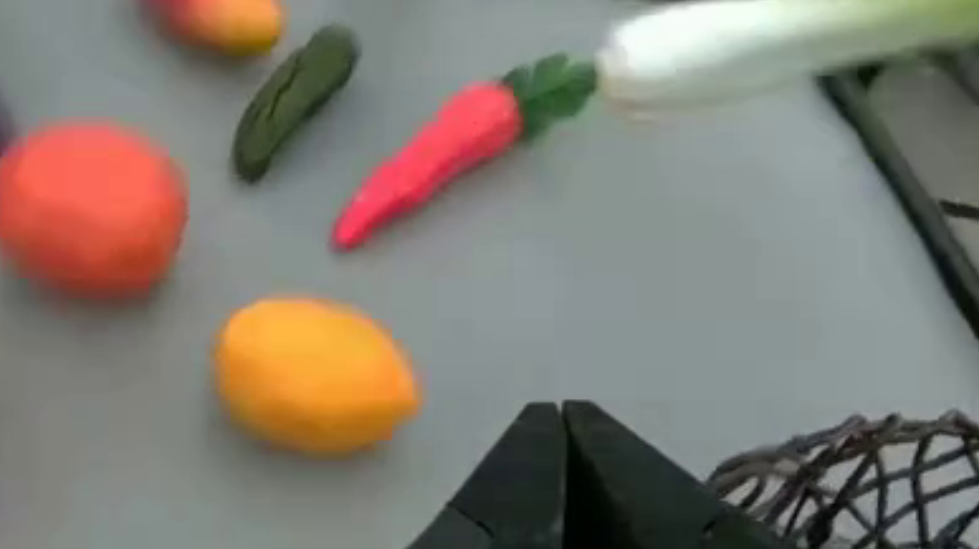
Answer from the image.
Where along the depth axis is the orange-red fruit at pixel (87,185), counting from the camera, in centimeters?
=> 31 cm.
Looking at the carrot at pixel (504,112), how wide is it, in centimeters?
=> 4 cm.
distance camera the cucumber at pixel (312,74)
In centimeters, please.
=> 46 cm.
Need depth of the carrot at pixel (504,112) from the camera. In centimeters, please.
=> 46 cm.
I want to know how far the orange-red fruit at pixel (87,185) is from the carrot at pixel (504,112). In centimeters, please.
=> 23 cm.
